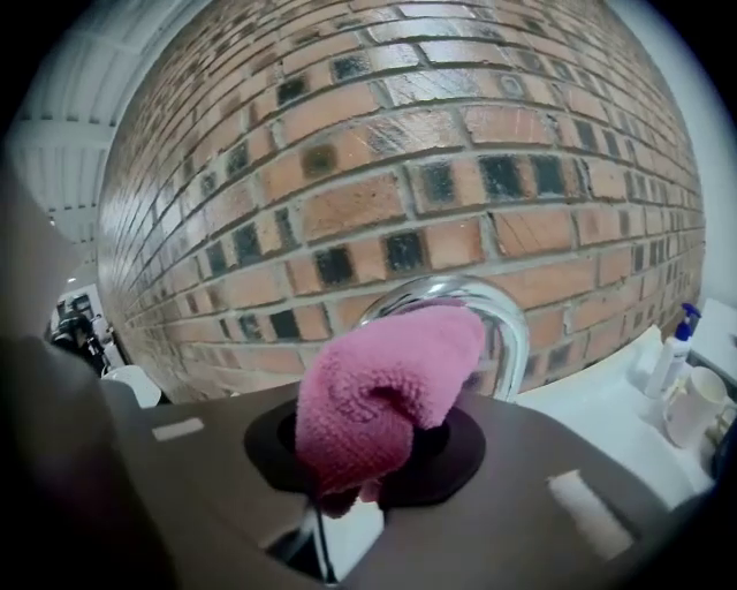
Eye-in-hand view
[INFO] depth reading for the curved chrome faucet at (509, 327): 9.7 centimetres
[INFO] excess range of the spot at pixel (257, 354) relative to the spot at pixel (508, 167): 12.9 centimetres
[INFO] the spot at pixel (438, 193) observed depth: 14.7 centimetres
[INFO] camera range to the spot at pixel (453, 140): 12.8 centimetres
